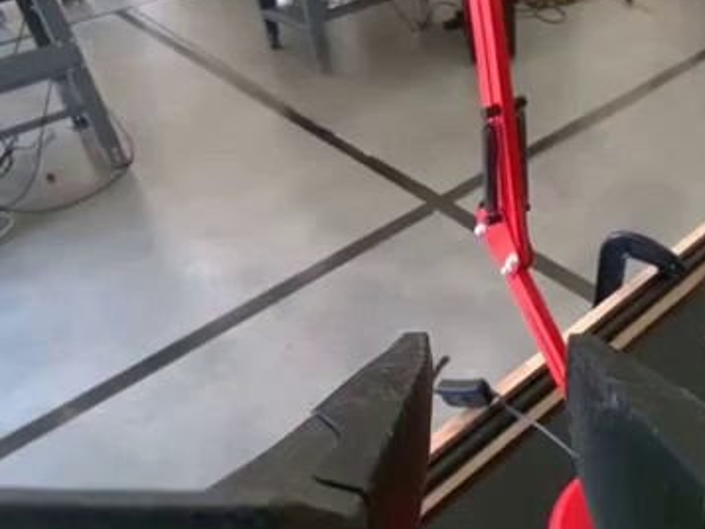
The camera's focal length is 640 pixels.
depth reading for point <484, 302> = 6.4 feet.
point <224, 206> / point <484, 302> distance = 4.0 feet.
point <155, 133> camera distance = 10.9 feet.
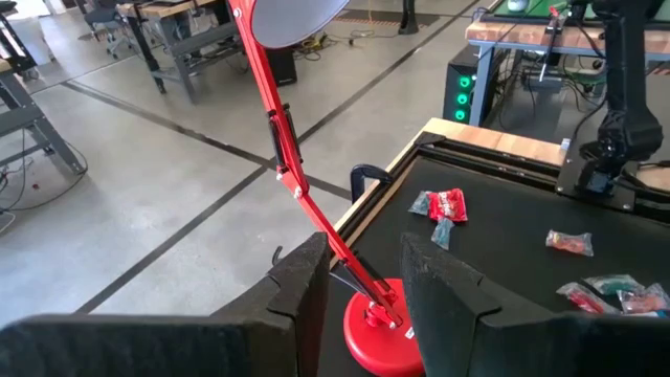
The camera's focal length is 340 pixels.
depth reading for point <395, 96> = 9.8 feet.
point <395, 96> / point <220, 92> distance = 5.9 feet.
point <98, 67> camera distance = 14.8 feet.
